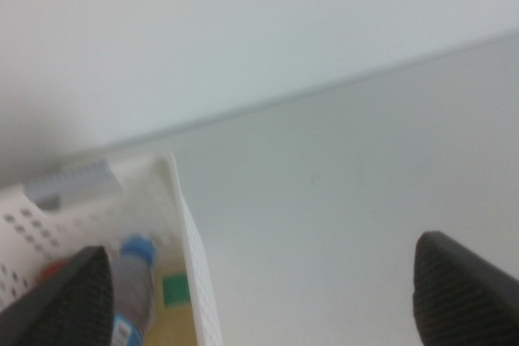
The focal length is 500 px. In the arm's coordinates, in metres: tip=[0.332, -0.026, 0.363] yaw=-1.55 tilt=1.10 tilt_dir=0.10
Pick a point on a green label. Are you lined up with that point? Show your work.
Green label: pixel (175, 291)
Where the gripper would land if lowered straight down: below the picture
Gap right in the picture ~ -0.134 m
Gap up in the picture ~ 0.146 m
Picture right, in the arm's axes = (cos(yaw), sin(yaw)) = (cos(-1.55), sin(-1.55)) = (0.021, -1.000)
Picture up, in the arm's axes = (-sin(yaw), cos(yaw)) = (1.000, 0.021)
Move = gap right * picture right + gap up * picture up = -0.134 * (0.021, -1.000) + 0.146 * (1.000, 0.021) = (0.143, 0.137) m
New position = tip + move = (0.332, -0.026) + (0.143, 0.137) = (0.475, 0.111) m
Distance to move = sqrt(0.143**2 + 0.137**2) = 0.198 m
Lined up (within 0.02 m)? 0.198 >= 0.02, so no
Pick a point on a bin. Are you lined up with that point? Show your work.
Bin: pixel (188, 238)
Where the gripper would land if lowered straight down: below the picture
Gap right in the picture ~ -0.081 m
Gap up in the picture ~ 0.122 m
Picture right, in the arm's axes = (cos(yaw), sin(yaw)) = (cos(-1.55), sin(-1.55)) = (0.021, -1.000)
Picture up, in the arm's axes = (-sin(yaw), cos(yaw)) = (1.000, 0.021)
Move = gap right * picture right + gap up * picture up = -0.081 * (0.021, -1.000) + 0.122 * (1.000, 0.021) = (0.120, 0.084) m
New position = tip + move = (0.332, -0.026) + (0.120, 0.084) = (0.452, 0.058) m
Distance to move = sqrt(0.120**2 + 0.084**2) = 0.146 m
Lined up (within 0.02 m)? 0.146 >= 0.02, so no
